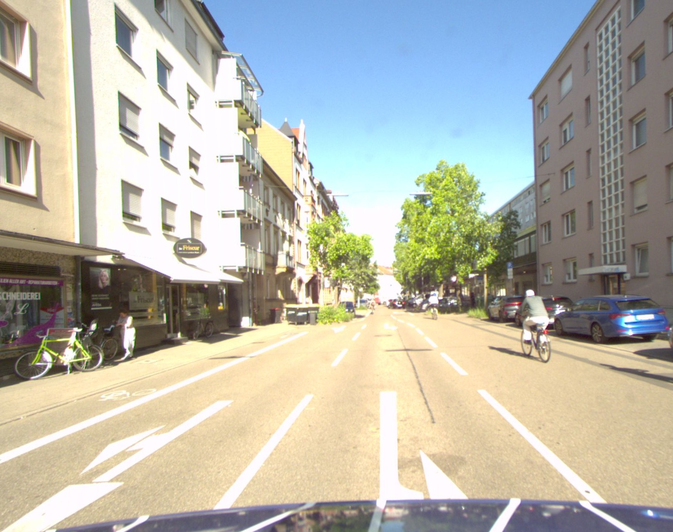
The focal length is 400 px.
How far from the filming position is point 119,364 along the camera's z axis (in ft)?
39.3

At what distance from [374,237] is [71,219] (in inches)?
816

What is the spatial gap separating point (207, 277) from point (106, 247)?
3.86 metres

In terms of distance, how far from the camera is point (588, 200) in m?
20.0

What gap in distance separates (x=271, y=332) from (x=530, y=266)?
19526 mm

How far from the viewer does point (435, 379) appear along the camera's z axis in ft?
25.3

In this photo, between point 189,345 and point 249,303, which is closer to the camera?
point 189,345

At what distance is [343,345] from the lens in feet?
47.0

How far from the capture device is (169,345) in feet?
50.6

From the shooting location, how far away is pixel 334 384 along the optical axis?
25.3 ft

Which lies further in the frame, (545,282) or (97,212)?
(545,282)

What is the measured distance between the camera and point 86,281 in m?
11.7

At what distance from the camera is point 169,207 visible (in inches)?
650

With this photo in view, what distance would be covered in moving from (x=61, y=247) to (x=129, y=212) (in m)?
4.69

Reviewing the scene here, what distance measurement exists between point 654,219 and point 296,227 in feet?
93.8

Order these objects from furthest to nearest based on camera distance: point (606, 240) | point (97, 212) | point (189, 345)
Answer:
point (606, 240) > point (189, 345) > point (97, 212)

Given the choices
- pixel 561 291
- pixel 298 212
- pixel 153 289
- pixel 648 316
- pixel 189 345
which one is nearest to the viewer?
pixel 648 316

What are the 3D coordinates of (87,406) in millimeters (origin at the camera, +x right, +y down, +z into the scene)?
(-4439, 2566, 7559)

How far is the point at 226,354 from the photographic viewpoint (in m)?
14.0

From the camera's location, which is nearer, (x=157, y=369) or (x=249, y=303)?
(x=157, y=369)

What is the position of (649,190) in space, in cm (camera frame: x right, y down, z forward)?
(1278, -309, 1499)

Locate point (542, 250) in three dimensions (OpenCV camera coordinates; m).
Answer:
(14.46, -1.08, 26.23)

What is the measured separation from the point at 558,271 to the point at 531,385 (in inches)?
786
